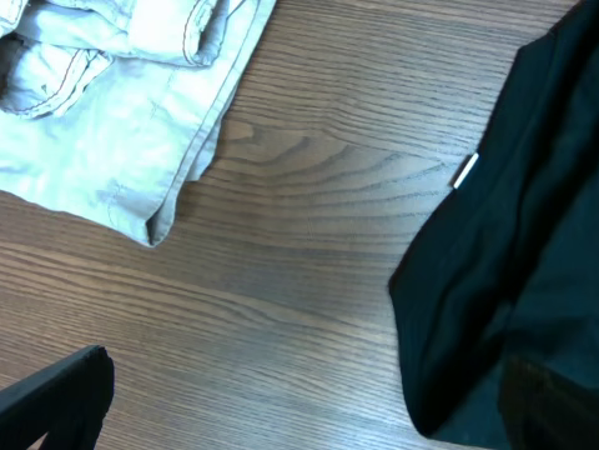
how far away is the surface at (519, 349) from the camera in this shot 10.7 inches
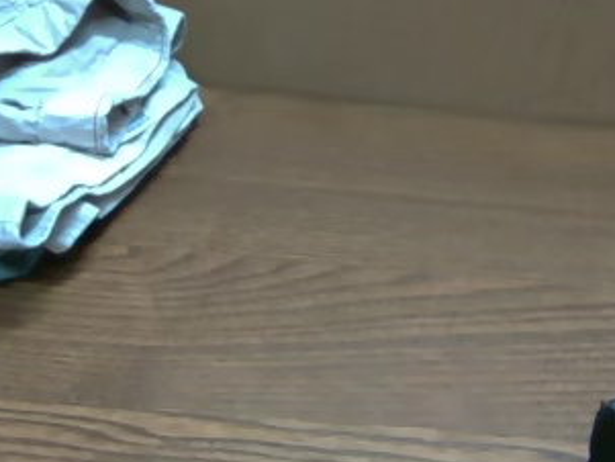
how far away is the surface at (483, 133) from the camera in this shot 23.4 inches
